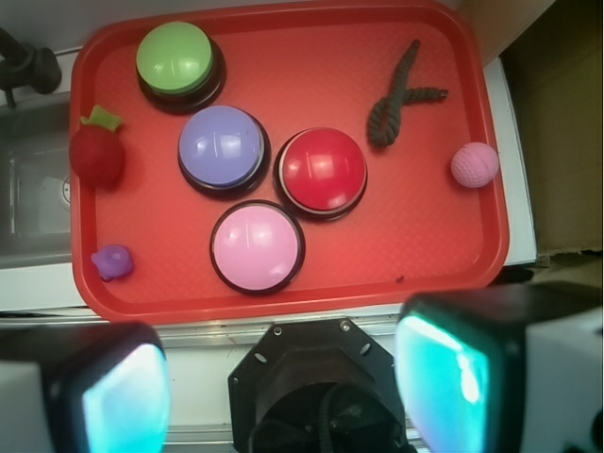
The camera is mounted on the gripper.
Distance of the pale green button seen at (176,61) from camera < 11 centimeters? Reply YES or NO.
NO
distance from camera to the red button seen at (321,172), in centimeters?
27.1 centimeters
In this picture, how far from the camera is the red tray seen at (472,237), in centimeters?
29.7 centimeters
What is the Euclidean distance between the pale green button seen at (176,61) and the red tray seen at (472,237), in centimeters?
32.9 centimeters
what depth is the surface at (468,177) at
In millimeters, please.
274 millimeters
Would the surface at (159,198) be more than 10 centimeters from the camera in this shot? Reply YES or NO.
YES
